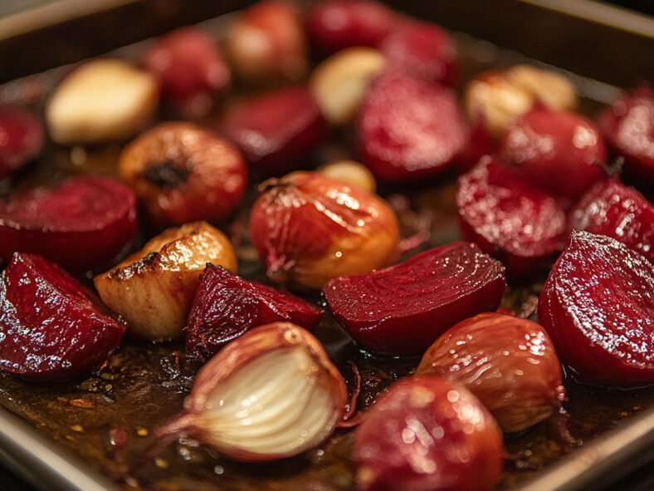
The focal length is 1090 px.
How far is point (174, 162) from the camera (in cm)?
41.2
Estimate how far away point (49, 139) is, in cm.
47.7
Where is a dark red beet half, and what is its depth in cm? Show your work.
Position in the image: (416, 298)
Endpoints: (338, 320), (502, 273)
Size in the image = √((502 - 338)² + (320 - 273)²) = 171 px
True size ≈ 5.5 cm
Distance = focal length × true size / size in the image = 1090 × 5.5 / 171 = 35.1 cm
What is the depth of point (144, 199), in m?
0.412
